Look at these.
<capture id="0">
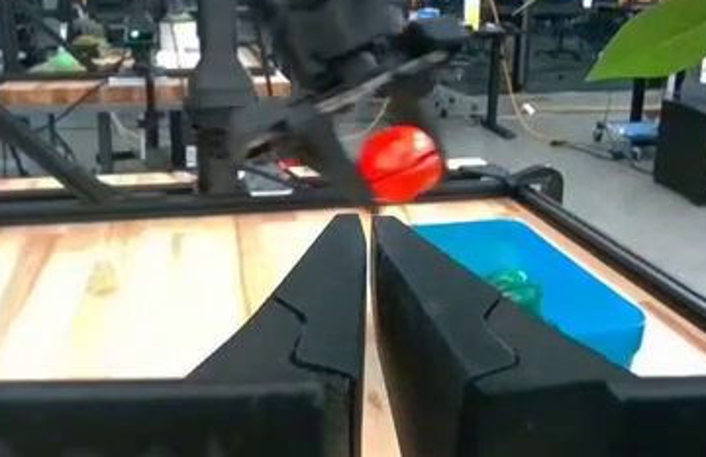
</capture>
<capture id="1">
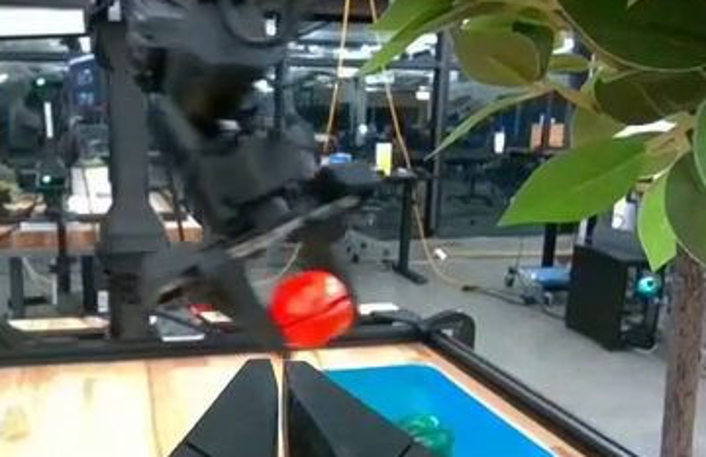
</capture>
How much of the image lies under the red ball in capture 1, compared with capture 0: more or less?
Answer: less
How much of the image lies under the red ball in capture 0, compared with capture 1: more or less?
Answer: more
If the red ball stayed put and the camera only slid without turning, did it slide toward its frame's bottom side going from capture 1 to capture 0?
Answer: yes
